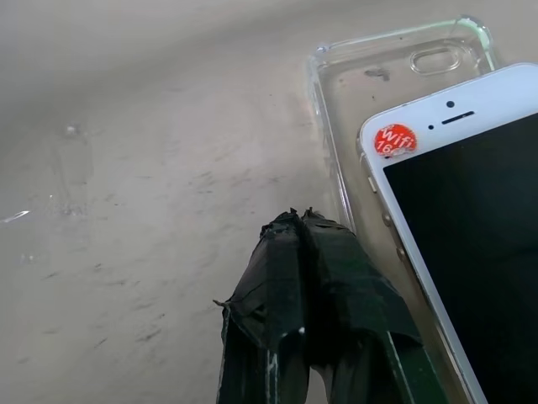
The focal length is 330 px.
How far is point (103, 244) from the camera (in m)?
0.104
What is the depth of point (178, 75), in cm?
11.9
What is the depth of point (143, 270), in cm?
10.1
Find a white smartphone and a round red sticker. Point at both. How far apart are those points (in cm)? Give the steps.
White smartphone: at (450, 155), depth ~ 9.9 cm
Round red sticker: at (395, 139), depth ~ 10.3 cm
Gap across the image ~ 1.6 cm
Depth gap = 10.3 - 9.9 = 0.4 cm
Total distance = sqrt(gap across the image**2 + depth gap**2) = sqrt(1.6**2 + 0.4**2) = 1.6 cm
